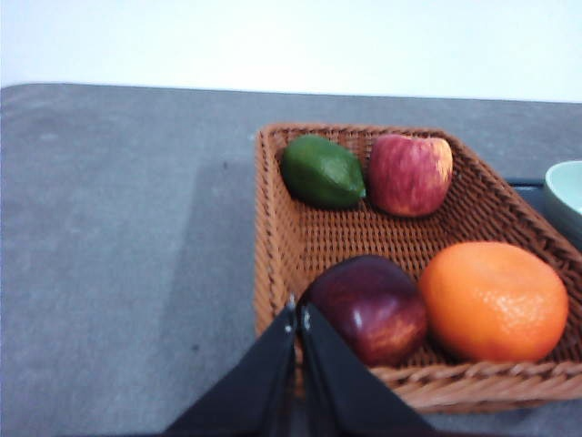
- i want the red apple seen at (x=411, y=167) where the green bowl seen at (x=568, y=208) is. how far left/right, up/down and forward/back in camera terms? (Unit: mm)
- right 113 mm, down 33 mm, back 20 mm
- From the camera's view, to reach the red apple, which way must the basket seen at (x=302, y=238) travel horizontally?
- right
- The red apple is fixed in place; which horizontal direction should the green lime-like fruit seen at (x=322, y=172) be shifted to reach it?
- right
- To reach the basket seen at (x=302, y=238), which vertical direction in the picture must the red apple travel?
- down
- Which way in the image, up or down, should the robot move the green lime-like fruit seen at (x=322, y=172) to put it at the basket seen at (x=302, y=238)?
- down
